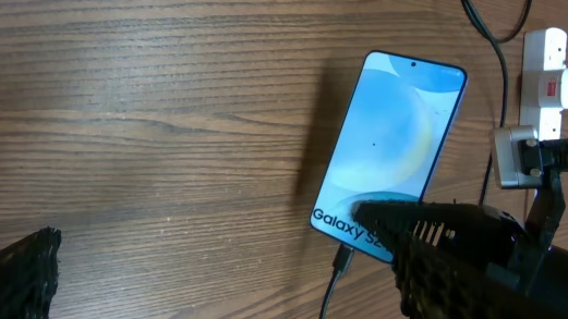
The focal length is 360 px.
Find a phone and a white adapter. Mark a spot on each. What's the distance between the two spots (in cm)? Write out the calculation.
Phone: at (410, 88), depth ≈ 27.3 cm
White adapter: at (551, 90), depth ≈ 44.1 cm
Gap across the image ≈ 26.4 cm
Depth gap = 44.1 − 27.3 = 16.8 cm
Distance = √(gap across the image² + depth gap²) = √(26.4² + 16.8²) = 31.3 cm
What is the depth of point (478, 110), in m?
0.45
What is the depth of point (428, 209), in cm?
25.3
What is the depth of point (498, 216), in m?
0.24
